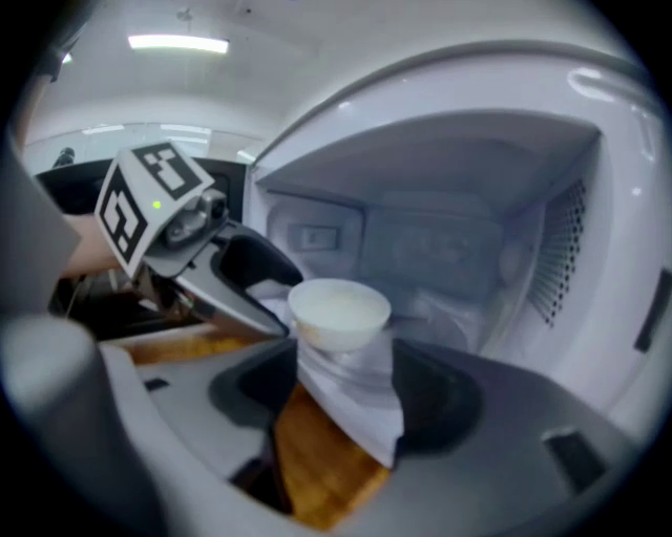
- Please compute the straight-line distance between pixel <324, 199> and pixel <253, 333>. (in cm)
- 24.6 centimetres
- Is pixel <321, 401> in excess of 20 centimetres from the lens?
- no
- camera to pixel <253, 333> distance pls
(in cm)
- 10.7 centimetres
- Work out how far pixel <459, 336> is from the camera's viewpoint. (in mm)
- 182 millimetres
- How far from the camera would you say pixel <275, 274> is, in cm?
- 18.2 centimetres
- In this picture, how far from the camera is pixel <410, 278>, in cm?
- 32.9 centimetres
